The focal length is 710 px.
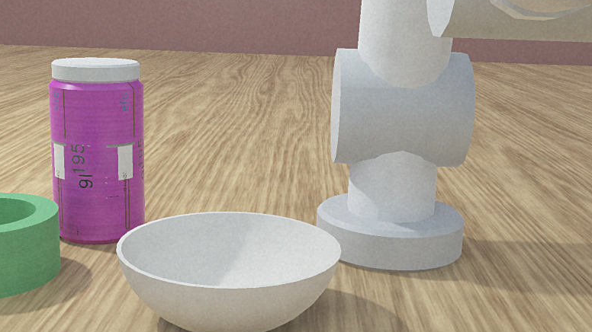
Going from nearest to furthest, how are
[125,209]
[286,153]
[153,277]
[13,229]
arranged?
[153,277] < [13,229] < [125,209] < [286,153]

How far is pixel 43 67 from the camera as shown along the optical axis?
198.0 centimetres

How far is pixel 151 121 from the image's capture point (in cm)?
119.6

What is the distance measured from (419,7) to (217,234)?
0.23m

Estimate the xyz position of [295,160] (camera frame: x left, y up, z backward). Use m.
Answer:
(0.001, 0.008, -0.949)

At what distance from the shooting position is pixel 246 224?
21.08 inches

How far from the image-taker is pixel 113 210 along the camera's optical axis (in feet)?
1.94

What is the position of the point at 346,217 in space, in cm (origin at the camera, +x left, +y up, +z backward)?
(-4.2, -4.3, -58.9)

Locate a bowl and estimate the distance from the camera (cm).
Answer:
(228, 263), 52.6 cm

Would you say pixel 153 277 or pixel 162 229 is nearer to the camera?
pixel 153 277

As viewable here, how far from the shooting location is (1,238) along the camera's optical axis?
0.48 m

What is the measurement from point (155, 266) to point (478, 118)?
99.1 cm

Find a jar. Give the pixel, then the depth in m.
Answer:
[97, 148], 0.575 m

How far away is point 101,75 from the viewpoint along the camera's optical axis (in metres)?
0.57

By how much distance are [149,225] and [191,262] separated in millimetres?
43

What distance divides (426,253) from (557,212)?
260 mm

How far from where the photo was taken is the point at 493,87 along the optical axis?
1.88 meters

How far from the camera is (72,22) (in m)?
2.72

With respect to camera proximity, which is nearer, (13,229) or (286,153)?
(13,229)
